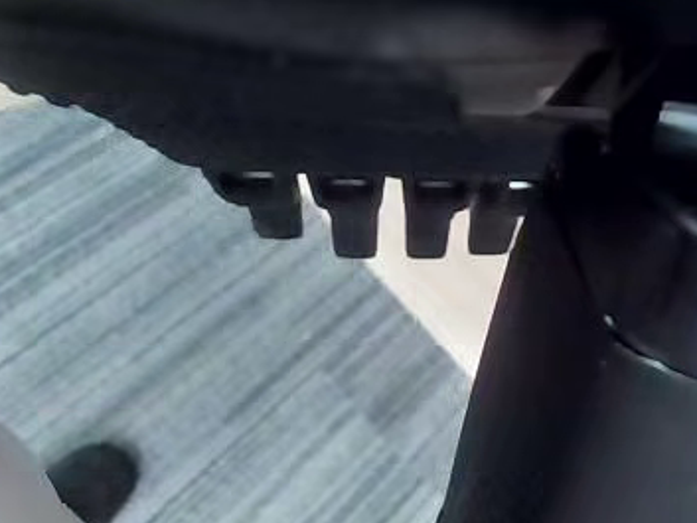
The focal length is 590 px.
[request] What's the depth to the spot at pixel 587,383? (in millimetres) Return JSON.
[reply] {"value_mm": 44}
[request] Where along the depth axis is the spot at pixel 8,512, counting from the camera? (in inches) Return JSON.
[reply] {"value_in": 7.4}
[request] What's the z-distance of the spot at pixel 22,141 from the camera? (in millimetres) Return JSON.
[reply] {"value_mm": 634}
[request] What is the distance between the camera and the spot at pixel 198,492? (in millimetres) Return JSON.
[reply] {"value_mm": 563}
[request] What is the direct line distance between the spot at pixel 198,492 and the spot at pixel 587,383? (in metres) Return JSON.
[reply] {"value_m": 0.583}
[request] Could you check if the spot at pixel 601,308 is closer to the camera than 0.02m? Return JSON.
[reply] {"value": false}
